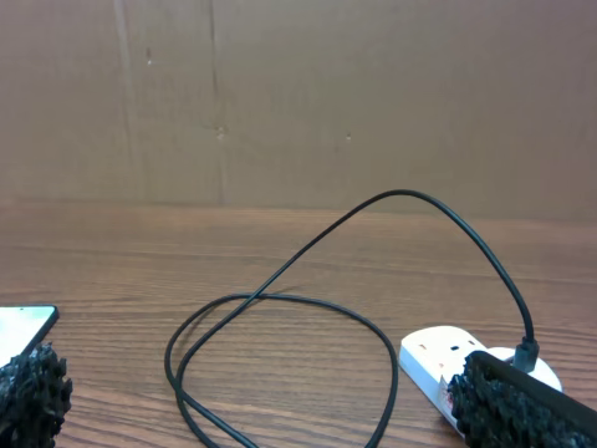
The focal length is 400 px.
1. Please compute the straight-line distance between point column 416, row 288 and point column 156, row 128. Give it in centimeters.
43.9cm
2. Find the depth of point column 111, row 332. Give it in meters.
0.372m
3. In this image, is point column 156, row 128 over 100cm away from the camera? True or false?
false
